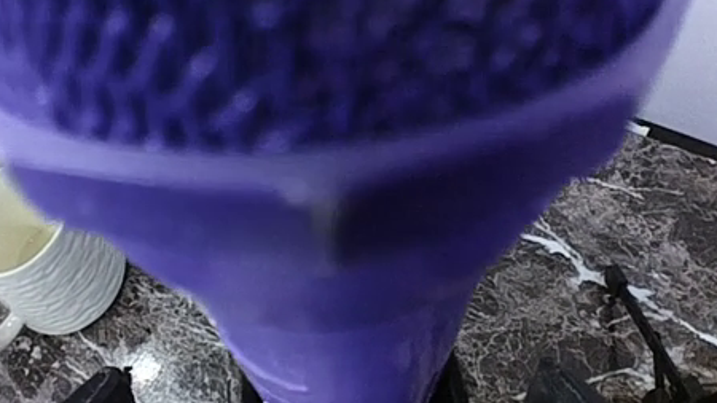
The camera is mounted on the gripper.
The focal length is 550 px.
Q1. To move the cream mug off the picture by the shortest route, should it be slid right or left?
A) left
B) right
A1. A

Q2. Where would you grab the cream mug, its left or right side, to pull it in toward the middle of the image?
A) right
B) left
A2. A

